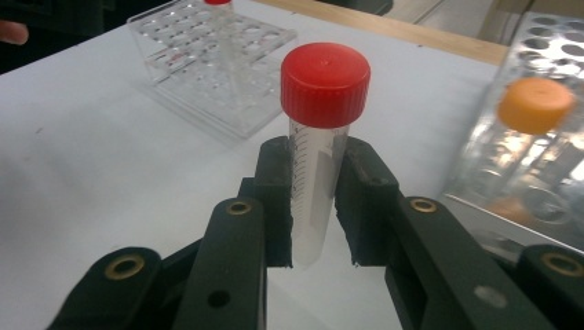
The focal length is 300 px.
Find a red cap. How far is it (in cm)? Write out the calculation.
Position in the image: (325, 68)
Opposite edges: (281, 85), (367, 85)
Size in the image = 367 − 281 = 86 px
Actual size ≈ 1.8 cm
Depth = focal length × actual size ÷ size in the image = 300 × 1.8 ÷ 86 = 6.3 cm
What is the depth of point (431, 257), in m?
0.056
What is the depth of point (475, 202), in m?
0.140
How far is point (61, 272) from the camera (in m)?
0.201
